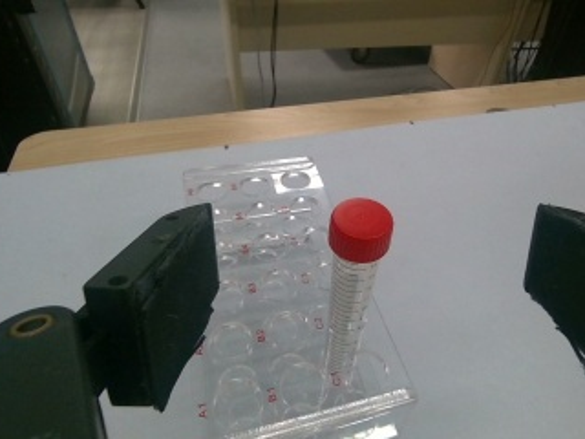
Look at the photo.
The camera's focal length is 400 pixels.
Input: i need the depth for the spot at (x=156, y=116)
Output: approx. 1795 millimeters
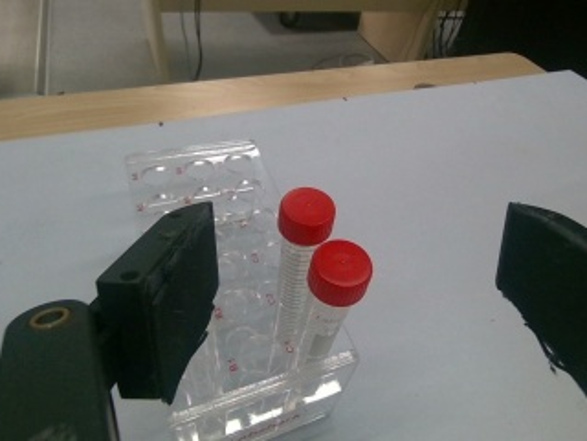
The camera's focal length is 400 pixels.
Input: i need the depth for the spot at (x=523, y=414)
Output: approx. 227 millimeters
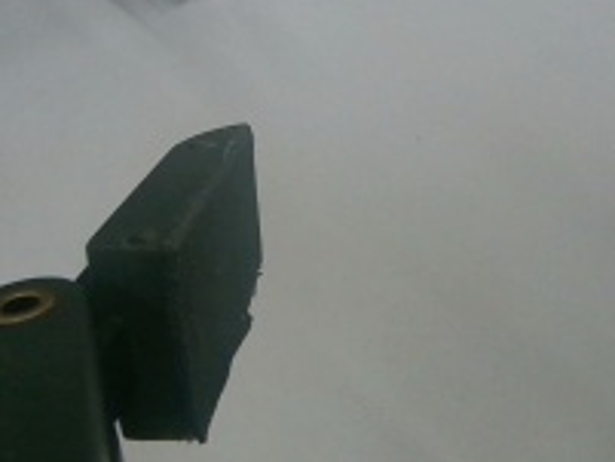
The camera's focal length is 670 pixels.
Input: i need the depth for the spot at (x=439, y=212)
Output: approx. 225 millimeters
